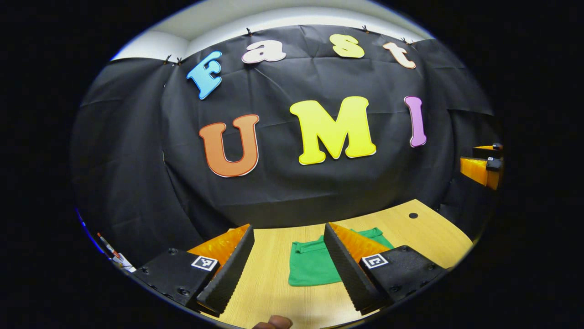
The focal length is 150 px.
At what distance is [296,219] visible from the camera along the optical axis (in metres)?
0.612

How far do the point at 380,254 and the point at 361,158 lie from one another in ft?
1.779

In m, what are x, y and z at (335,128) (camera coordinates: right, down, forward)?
(0.171, -0.174, 0.522)

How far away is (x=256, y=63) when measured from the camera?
0.493m

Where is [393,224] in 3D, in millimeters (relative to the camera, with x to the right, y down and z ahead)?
(477, 294, 514)

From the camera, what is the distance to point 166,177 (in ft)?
1.811

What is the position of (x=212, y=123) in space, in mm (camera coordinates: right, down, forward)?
(-348, -228, 557)

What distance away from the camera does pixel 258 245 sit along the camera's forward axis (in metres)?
0.557

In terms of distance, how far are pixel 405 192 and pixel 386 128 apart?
0.373 meters

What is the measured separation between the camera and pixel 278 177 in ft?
1.874

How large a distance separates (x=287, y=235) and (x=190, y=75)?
1.103 m

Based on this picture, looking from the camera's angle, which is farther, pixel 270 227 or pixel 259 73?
pixel 270 227

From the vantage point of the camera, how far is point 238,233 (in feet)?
0.385

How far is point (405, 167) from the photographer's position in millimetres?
520

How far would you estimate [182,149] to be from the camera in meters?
0.561

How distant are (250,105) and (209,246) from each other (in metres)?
0.588

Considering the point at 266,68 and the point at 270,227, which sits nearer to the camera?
the point at 266,68

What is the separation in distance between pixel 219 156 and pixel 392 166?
75.4cm

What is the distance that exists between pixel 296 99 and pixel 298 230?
2.155ft

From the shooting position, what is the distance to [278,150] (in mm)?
555
